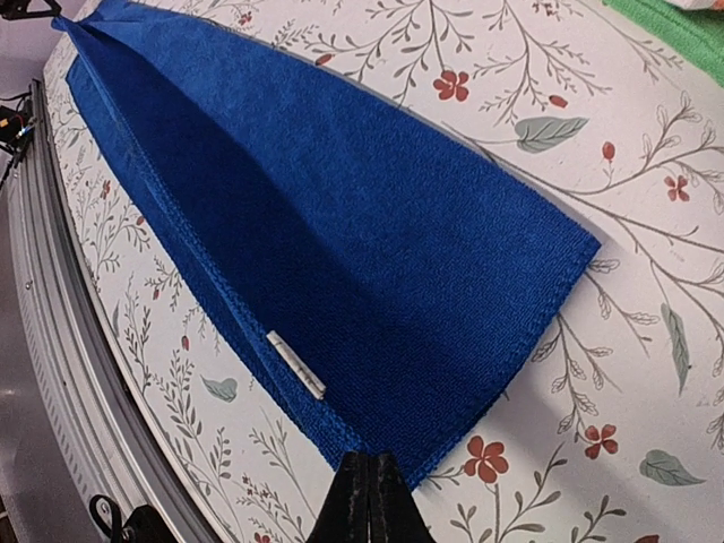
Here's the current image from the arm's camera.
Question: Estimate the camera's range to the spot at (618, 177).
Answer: About 12.7 cm.

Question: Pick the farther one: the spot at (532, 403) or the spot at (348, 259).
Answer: The spot at (348, 259).

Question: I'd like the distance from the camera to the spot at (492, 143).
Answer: About 15.1 cm.

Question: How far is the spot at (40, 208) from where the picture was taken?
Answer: About 36.2 cm.

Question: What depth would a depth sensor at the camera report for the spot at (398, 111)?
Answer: About 16.7 cm.

